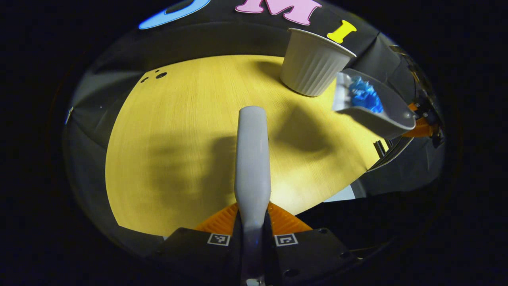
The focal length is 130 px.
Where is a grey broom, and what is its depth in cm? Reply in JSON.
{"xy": [251, 159], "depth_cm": 12.1}
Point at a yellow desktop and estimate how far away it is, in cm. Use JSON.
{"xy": [178, 131], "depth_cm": 27.2}
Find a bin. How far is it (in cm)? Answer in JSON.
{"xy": [313, 63], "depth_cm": 26.8}
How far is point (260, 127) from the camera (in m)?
0.138
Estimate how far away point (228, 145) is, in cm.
27.8
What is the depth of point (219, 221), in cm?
9.5
